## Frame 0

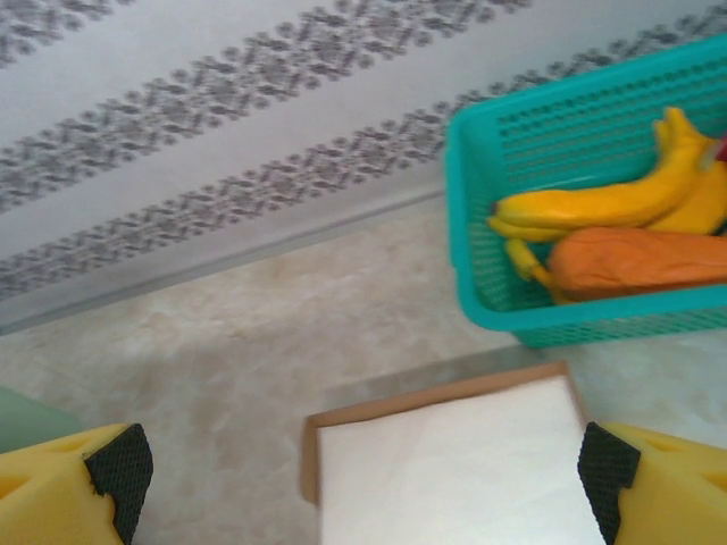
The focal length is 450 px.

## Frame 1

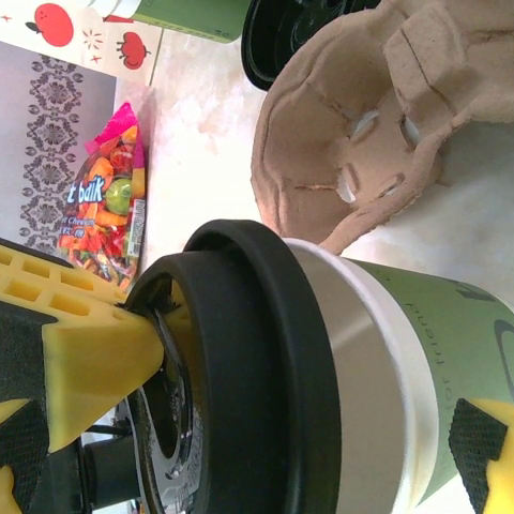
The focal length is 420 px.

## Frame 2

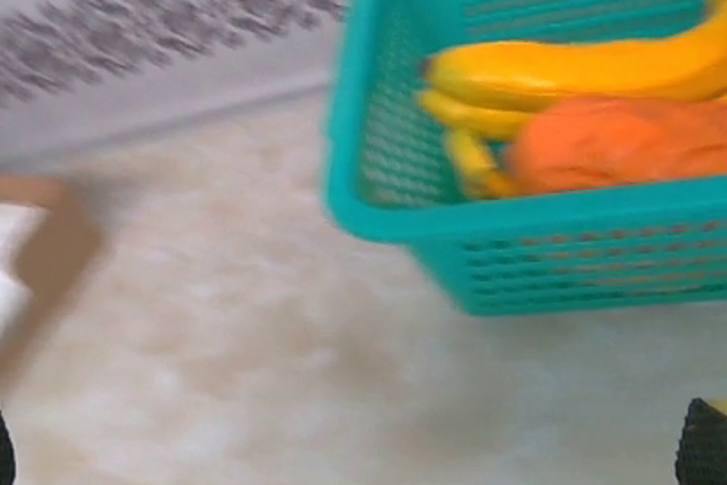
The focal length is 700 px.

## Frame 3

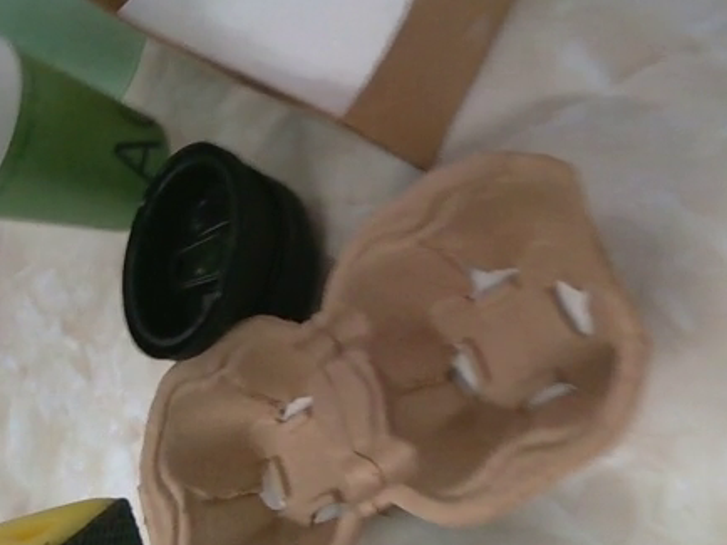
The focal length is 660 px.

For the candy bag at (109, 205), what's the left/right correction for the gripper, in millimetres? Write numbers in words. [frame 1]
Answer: Left: one hundred fifty-five millimetres.
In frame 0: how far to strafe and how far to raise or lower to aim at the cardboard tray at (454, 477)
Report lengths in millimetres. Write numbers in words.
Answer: Right: sixty-six millimetres / down: one hundred ninety-eight millimetres.
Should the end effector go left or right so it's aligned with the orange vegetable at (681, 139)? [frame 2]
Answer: Right.
